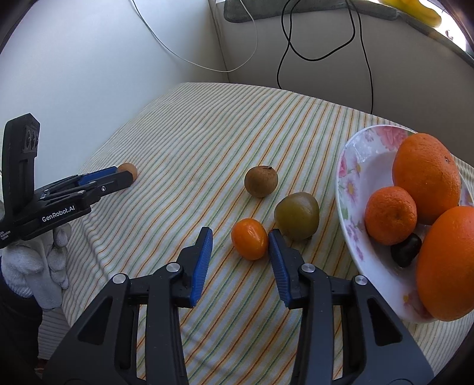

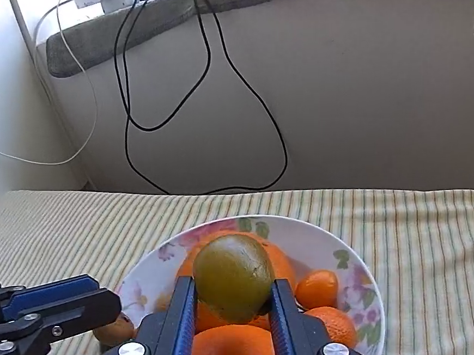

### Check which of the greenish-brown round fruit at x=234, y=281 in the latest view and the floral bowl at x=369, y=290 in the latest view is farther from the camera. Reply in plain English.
The floral bowl is further away.

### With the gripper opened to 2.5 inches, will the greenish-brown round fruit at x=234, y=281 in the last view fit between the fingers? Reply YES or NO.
YES

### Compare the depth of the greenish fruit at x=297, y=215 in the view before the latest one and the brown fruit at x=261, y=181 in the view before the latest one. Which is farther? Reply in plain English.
The brown fruit is the more distant one.

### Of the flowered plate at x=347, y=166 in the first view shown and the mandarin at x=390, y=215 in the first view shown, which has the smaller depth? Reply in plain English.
That would be the mandarin.

